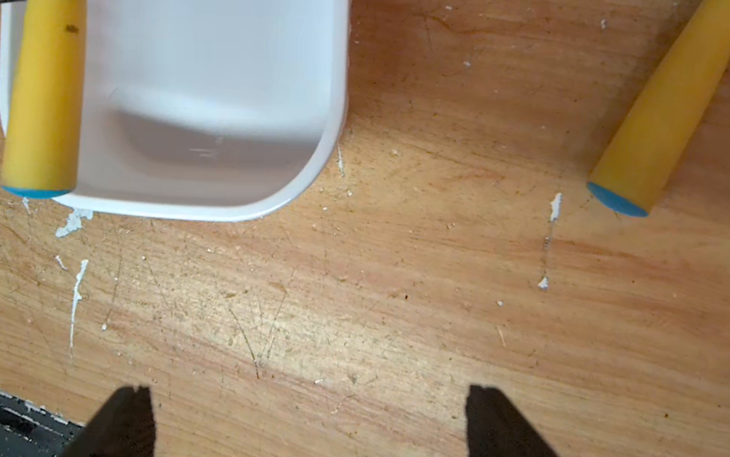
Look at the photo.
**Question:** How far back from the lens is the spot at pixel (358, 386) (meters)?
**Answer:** Somewhere near 0.267 m.

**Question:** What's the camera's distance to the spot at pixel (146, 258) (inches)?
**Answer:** Looks like 10.9 in.

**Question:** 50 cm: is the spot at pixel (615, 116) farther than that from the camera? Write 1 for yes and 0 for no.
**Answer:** 0

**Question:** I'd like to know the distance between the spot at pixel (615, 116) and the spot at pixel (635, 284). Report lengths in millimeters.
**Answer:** That's roughly 71 mm.

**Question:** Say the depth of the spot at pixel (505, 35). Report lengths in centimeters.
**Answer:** It's 23.3 cm away.

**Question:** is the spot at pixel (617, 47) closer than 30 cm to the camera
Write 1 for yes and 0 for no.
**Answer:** 1

